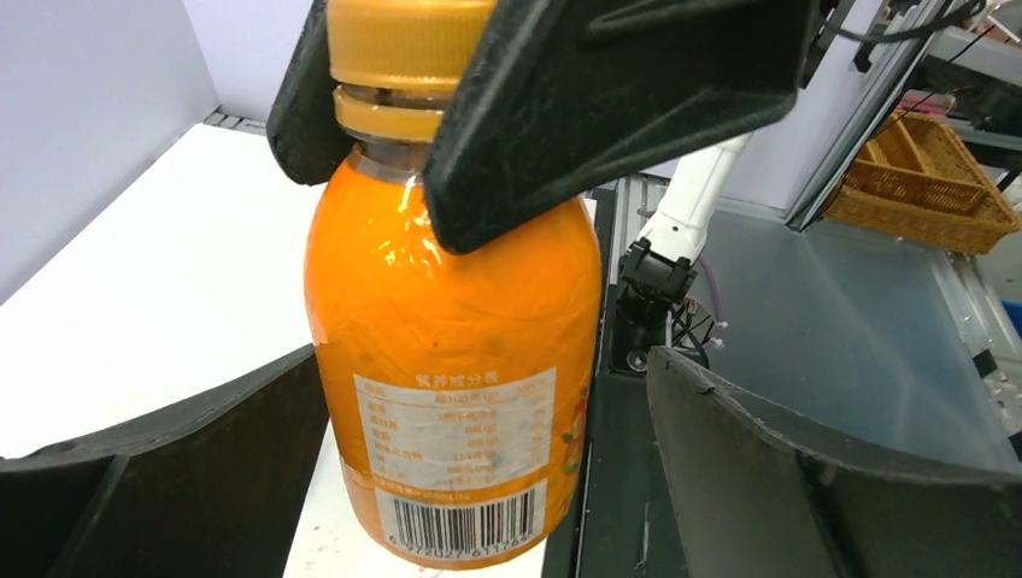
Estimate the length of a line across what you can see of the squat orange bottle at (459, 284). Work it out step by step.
Real size ≈ 5.6 cm
Opposite edges: (305, 284), (599, 284)
Size in pixels = 599 - 305 = 294 px
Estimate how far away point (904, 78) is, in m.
0.653
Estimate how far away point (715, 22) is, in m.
0.092
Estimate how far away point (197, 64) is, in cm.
88.0
